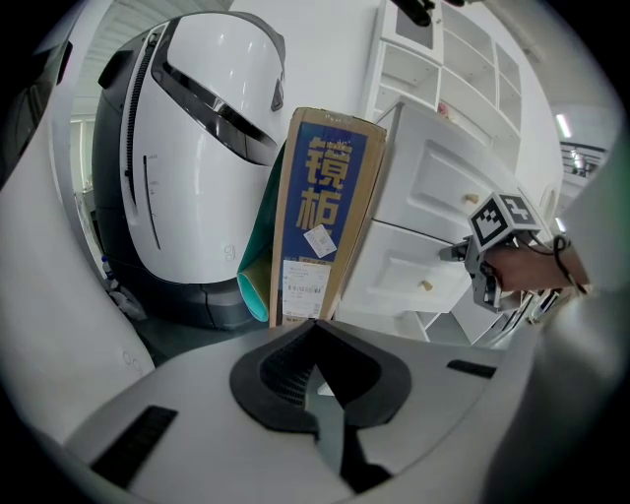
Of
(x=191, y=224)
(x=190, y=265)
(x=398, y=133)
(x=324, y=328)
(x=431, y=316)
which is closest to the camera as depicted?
(x=324, y=328)

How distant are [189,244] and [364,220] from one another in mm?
412

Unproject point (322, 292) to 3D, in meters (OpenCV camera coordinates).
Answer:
(0.021, 0.101, 0.342)

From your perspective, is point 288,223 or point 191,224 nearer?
point 288,223

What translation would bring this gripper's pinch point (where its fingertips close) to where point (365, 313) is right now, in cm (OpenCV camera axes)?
(14.7, 13.5, 29.6)

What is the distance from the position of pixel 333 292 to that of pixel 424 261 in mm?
231

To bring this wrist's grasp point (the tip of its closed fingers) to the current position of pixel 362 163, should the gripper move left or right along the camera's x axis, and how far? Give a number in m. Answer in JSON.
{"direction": "right", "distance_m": 0.070}

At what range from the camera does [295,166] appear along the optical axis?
21.5 centimetres

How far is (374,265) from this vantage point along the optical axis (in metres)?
0.318

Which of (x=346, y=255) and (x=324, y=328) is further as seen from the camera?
(x=346, y=255)

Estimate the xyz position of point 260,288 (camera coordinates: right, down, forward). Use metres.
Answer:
(-0.139, 0.102, 0.371)

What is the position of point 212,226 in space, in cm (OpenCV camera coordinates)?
(-24.6, -5.6, 31.9)

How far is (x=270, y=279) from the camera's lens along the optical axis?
41.9 centimetres

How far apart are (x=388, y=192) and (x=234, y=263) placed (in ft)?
1.356

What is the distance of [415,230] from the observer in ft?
0.863

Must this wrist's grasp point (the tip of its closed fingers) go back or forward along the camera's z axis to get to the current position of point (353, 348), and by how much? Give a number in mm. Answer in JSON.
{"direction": "back", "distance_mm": 42}

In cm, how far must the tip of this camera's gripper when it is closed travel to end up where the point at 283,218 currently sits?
19.3

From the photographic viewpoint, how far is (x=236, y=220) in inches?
13.92

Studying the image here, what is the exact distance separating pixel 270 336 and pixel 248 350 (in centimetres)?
1.8

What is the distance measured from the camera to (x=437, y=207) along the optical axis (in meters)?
0.235

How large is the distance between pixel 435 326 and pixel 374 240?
0.832 metres

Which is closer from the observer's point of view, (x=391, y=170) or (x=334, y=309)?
(x=391, y=170)

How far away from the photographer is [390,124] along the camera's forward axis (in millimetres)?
203

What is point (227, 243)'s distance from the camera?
36.1 centimetres

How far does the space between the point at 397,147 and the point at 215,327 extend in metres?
0.721

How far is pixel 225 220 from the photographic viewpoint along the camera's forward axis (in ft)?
1.094

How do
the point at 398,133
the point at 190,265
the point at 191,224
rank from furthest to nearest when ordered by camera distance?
the point at 190,265
the point at 191,224
the point at 398,133
